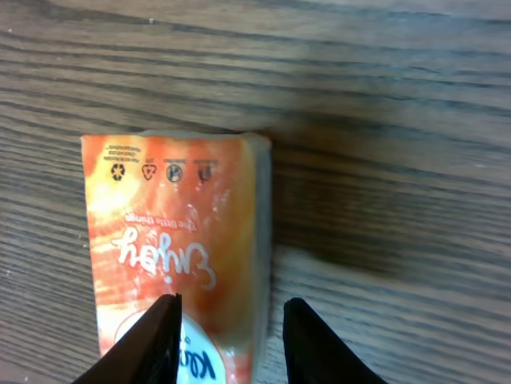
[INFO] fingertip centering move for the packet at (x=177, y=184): 1 centimeter left, then 3 centimeters up
